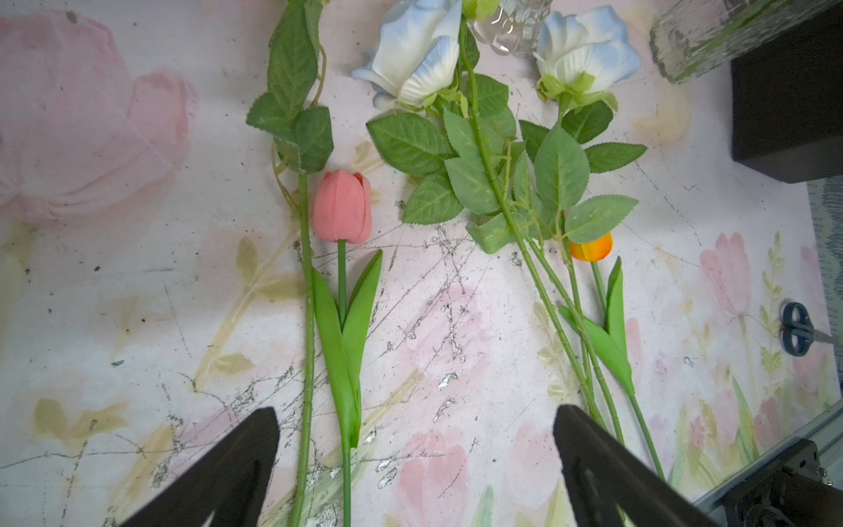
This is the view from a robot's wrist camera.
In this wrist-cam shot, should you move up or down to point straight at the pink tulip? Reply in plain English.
Move the hand up.
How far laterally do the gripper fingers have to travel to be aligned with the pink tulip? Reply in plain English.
Best guess: 0.043 metres to the left.
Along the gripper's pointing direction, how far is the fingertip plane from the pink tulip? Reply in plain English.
I'd say 0.105 metres.
